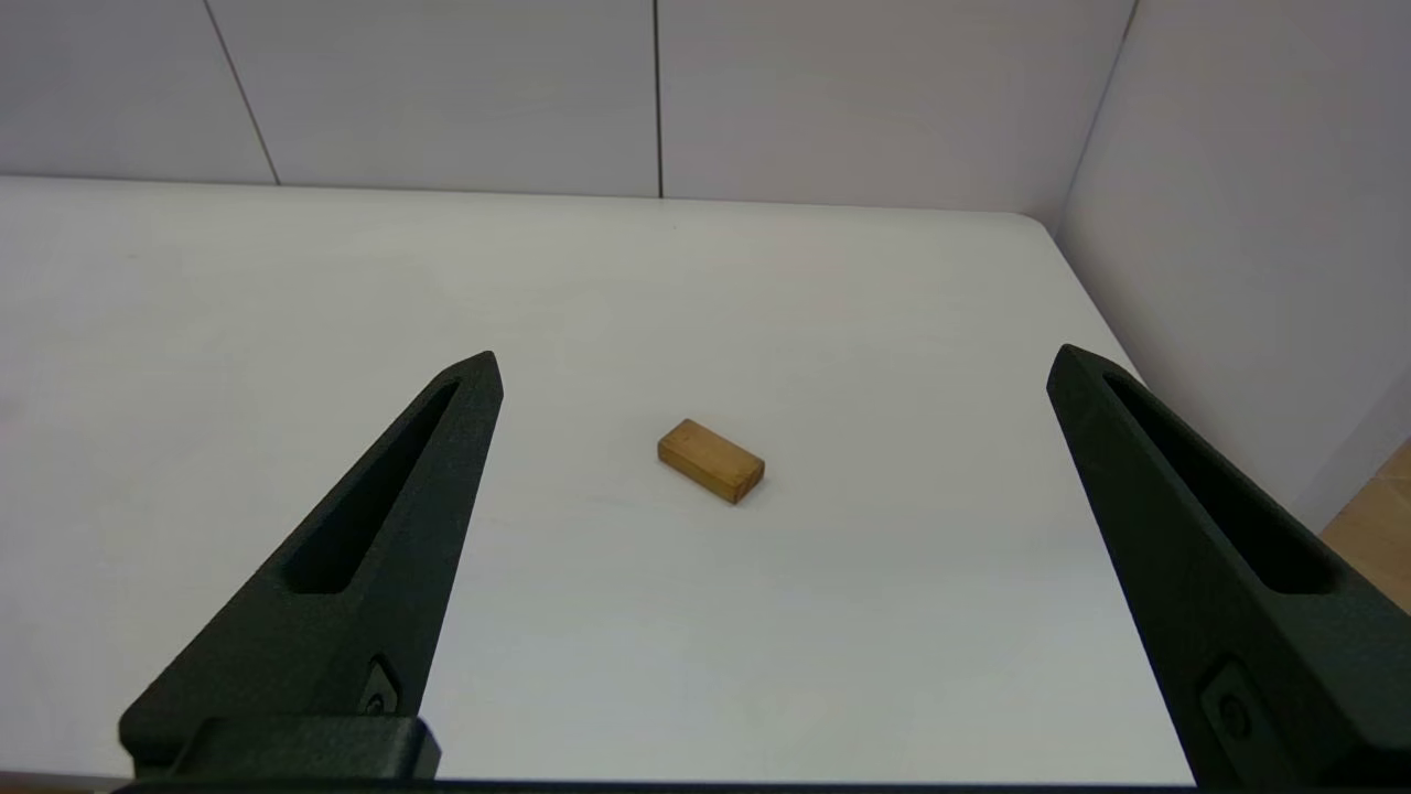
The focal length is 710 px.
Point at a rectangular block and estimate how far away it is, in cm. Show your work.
Position in the image: (698, 453)
Edge pixels: (665, 435), (754, 486)
Size in pixels = sqrt((754 - 665)^2 + (486 - 435)^2) = 103 px
True size: about 6.4 cm
Depth = focal length * true size / size in pixels = 710 * 6.4 / 103 = 44.1 cm
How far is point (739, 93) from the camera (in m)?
0.635
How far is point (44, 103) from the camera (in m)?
0.678
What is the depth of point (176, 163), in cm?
71.0
